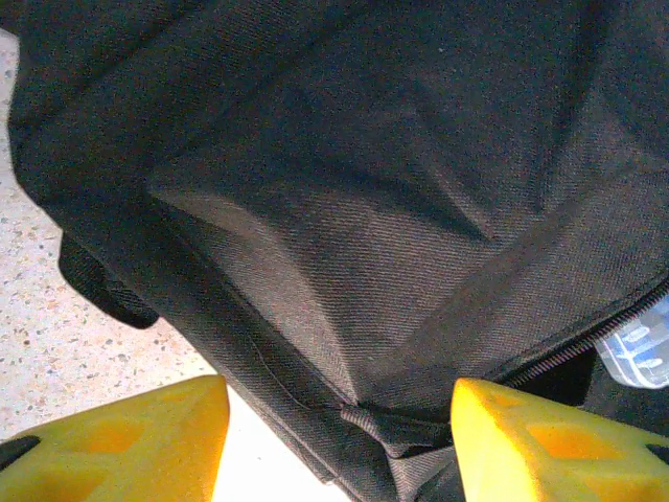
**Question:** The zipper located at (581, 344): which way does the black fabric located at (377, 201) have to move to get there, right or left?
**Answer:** right

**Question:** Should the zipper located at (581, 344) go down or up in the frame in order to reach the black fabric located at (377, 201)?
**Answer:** up

